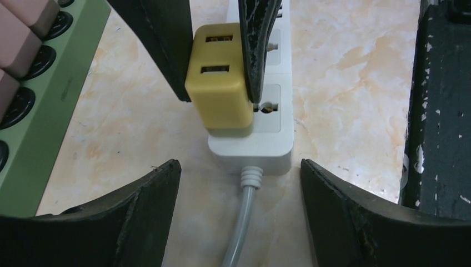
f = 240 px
Would you say the mustard-yellow USB plug is narrower than 1 centimetre? Write 1 for yes and 0 for no.
Answer:
0
Hey, in this wrist-cam shot, is the mustard-yellow USB plug down or up from the white power strip?
Answer:
up
